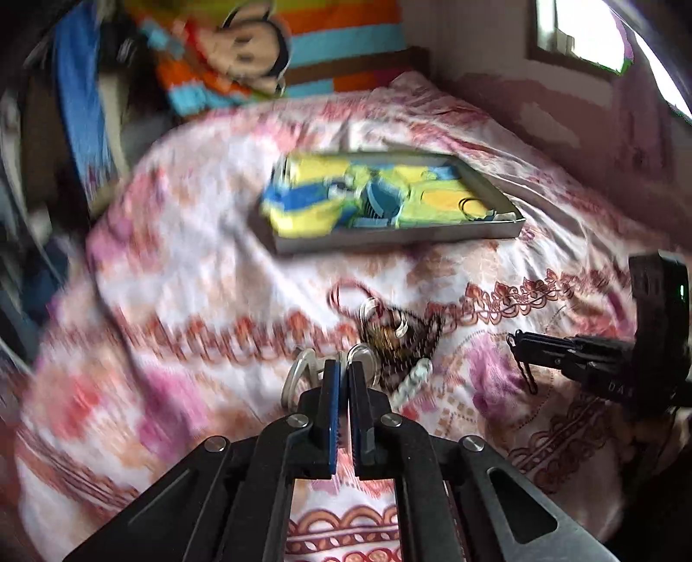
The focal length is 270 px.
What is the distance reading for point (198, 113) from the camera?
2.764 feet

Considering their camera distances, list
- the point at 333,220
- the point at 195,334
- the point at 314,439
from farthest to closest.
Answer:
the point at 333,220 > the point at 195,334 > the point at 314,439

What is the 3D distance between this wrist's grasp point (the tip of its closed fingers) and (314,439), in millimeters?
59

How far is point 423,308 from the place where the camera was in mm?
272

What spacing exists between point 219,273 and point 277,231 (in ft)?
0.25

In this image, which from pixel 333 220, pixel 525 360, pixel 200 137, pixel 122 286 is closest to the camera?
pixel 525 360

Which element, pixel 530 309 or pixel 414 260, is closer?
pixel 530 309

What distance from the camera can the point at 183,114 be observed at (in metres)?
0.78

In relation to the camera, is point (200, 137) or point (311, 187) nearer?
point (311, 187)

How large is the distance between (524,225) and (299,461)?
451 mm

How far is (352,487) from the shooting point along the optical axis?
0.411 ft

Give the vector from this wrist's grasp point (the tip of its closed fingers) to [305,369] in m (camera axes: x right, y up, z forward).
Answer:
(-0.021, -0.004, 0.017)

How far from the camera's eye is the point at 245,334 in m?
0.22

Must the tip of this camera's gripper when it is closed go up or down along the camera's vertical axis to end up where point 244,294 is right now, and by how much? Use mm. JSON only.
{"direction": "up", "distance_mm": 42}

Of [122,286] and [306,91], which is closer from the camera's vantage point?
[122,286]

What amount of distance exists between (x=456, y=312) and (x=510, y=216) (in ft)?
0.58

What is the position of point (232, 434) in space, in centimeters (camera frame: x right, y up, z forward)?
(-7.5, -9.1, 15.6)

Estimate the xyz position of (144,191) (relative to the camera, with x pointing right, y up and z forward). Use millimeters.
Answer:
(-359, 201, 356)

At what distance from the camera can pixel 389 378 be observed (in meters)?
0.21

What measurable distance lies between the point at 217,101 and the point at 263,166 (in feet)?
3.38

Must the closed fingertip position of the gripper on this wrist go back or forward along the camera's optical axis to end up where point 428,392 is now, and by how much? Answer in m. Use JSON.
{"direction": "forward", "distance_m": 0.063}

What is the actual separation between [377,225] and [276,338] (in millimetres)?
168

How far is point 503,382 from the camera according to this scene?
20.9 centimetres

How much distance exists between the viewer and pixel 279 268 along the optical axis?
27.6cm

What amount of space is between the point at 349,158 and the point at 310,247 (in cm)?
26.1

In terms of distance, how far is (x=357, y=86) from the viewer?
1222mm

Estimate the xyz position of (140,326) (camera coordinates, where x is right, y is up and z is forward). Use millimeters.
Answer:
(-197, -24, 205)
